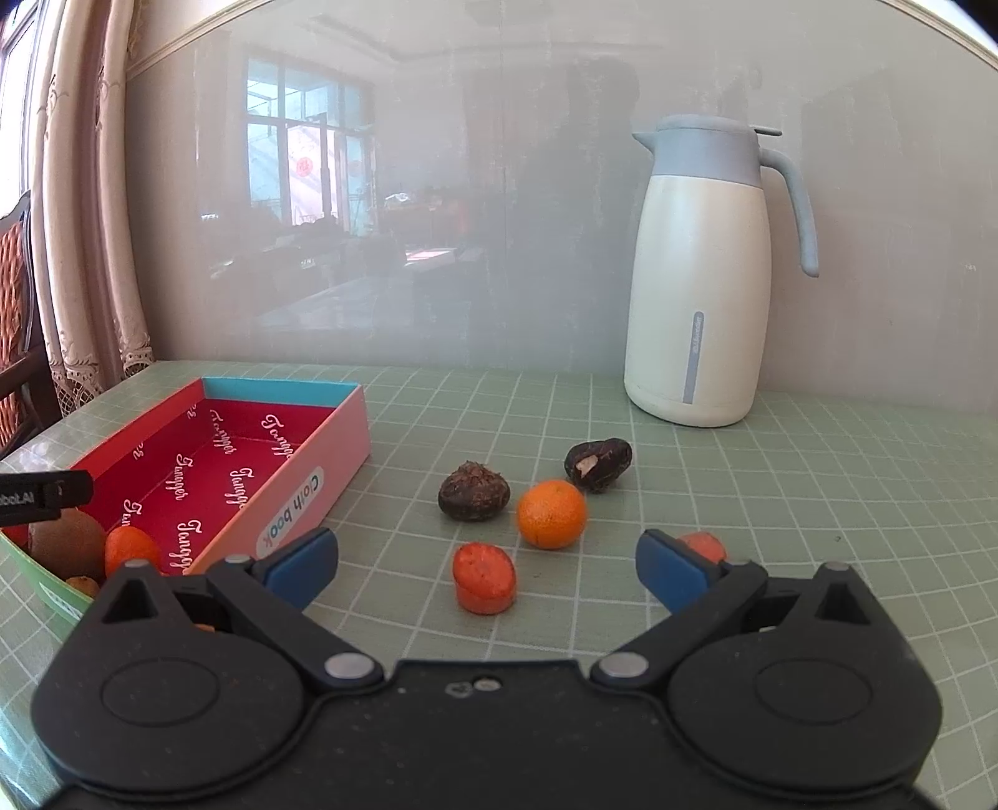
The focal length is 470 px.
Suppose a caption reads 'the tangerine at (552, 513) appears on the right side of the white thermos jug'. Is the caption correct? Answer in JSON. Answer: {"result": "no"}
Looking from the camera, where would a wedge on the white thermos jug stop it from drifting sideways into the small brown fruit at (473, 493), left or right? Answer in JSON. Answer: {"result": "left"}
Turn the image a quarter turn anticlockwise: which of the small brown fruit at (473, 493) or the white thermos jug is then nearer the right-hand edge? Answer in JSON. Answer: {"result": "the small brown fruit"}
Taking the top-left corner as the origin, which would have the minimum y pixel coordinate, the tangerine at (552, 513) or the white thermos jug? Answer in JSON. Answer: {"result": "the white thermos jug"}
